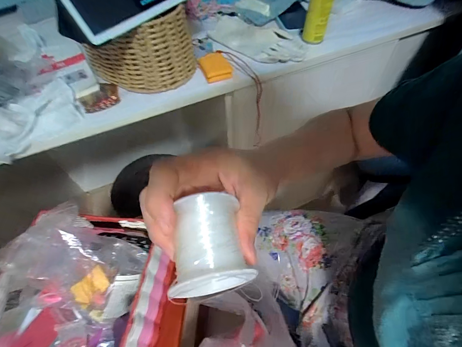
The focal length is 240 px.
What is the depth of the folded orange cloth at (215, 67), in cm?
44.0
